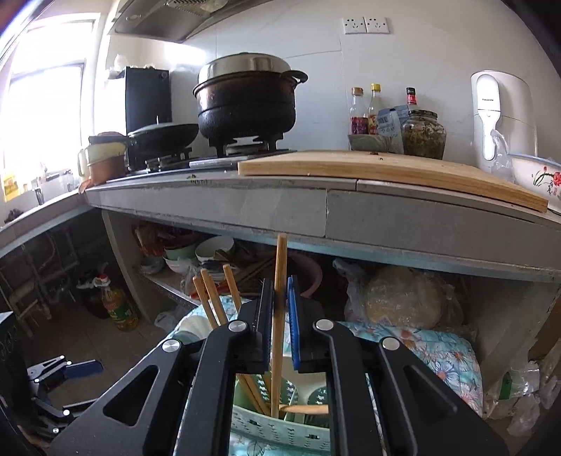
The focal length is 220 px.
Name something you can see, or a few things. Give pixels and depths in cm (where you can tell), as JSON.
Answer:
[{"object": "oil bottle", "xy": [119, 306], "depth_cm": 86.4}, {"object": "white appliance", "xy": [501, 115]}, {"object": "black pot", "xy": [245, 101], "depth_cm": 42.1}, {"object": "concrete kitchen counter", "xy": [280, 207], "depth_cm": 26.1}, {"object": "single wooden chopstick", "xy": [278, 280]}]

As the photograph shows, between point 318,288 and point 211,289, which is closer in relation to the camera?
point 211,289

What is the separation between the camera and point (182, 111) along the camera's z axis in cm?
99.3

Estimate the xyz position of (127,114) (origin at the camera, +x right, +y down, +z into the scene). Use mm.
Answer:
(-755, -592, 765)

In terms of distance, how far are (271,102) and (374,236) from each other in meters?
0.399

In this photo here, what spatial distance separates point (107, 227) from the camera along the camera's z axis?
80.4cm

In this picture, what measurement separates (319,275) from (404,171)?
452 mm

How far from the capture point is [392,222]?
20.4 centimetres

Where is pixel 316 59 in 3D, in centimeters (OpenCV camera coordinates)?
(14.3, -64.7, 61.2)

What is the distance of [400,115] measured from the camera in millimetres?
481

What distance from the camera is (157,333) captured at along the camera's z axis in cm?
93.2

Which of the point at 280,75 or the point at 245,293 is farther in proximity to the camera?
the point at 245,293

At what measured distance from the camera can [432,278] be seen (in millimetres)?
395

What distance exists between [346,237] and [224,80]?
17.15 inches

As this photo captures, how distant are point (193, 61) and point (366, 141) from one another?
1.043 m

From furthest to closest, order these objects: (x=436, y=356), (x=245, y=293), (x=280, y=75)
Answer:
(x=245, y=293) → (x=280, y=75) → (x=436, y=356)

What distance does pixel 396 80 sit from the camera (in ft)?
1.702

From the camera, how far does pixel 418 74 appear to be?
467 millimetres
